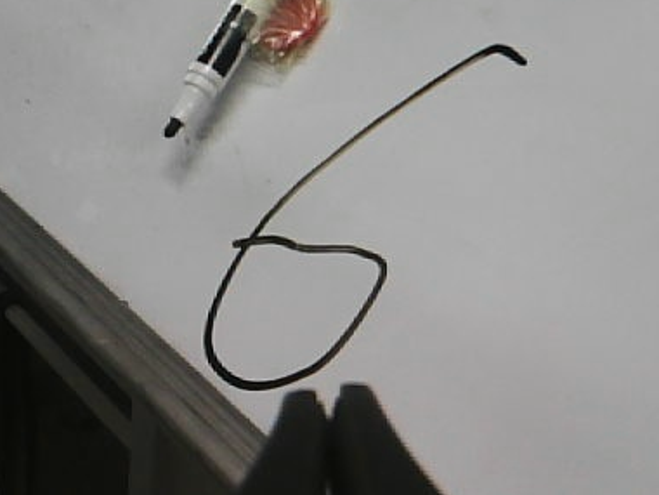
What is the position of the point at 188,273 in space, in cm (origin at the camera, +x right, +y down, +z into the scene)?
(-5.3, 1.0, 31.9)

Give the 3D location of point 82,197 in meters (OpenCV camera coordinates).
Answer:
(-0.104, -0.021, 0.357)

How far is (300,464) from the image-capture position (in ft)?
0.299

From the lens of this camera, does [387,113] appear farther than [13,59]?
No

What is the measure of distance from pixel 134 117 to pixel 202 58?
0.050 m

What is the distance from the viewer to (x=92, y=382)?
338mm

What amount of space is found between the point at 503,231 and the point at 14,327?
0.852 feet

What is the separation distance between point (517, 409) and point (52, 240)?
0.664ft

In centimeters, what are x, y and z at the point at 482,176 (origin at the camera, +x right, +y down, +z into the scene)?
(5.2, -2.4, 28.5)

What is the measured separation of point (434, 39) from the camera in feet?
1.038

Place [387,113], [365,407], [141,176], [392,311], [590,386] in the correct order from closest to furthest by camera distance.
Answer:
1. [365,407]
2. [590,386]
3. [392,311]
4. [387,113]
5. [141,176]

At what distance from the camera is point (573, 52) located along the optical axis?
0.950 ft

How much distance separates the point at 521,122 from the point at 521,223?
37mm

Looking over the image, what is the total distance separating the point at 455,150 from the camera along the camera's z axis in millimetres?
294

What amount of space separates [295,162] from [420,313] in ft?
0.266

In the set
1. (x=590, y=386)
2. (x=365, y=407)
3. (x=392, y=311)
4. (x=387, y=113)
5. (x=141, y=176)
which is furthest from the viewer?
(x=141, y=176)

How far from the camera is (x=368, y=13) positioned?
0.335m

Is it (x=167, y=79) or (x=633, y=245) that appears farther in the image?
(x=167, y=79)

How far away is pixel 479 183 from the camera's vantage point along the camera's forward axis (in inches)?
11.22

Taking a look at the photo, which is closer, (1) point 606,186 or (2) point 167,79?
(1) point 606,186

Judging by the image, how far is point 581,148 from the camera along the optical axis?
275 millimetres

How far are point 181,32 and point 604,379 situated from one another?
9.26 inches

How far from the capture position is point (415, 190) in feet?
0.964
